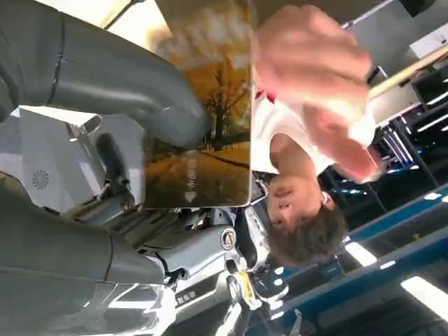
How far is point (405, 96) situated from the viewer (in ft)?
8.111

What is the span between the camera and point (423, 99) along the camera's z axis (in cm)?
244.3

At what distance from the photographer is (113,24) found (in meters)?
0.440

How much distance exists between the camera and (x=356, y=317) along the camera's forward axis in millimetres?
3317

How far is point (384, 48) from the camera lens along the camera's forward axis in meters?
2.296

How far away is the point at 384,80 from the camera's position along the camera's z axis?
2.229m

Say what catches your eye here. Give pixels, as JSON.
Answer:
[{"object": "card", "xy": [213, 134]}]

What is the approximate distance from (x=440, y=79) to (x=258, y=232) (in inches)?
73.28

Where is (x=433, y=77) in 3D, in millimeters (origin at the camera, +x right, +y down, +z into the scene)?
(1602, -697, 2406)

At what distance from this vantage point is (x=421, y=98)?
8.018 feet

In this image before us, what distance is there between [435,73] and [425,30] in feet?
1.194

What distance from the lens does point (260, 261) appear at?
6.138 ft

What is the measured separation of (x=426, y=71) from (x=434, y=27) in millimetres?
337

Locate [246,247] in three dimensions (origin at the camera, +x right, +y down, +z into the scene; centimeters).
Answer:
(13.2, 48.5, 185.6)
